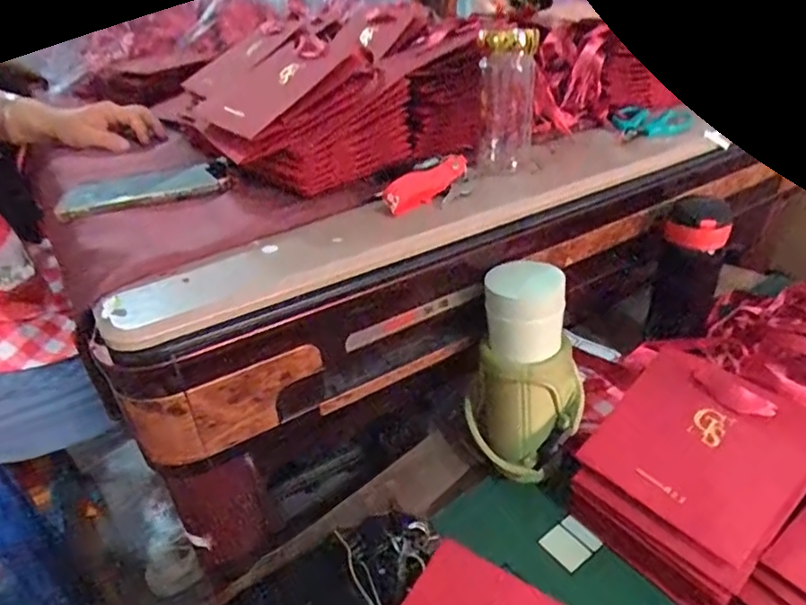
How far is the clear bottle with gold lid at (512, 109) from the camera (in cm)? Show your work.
Edges: (509, 27), (506, 173)
True size ≈ 14.8 cm
Size in pixels = √((509 − 506)² + (173 − 27)²) = 146 px
Focal length ≈ 550 px
Depth = focal length × true size / size in pixels = 550 × 14.8 / 146 = 55.8 cm
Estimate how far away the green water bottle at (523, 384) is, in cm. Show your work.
Edges: (547, 263), (511, 480)
True size ≈ 20.6 cm
Size in pixels = √((547 − 511)² + (480 − 263)²) = 220 px
Depth = focal length × true size / size in pixels = 550 × 20.6 / 220 = 51.5 cm
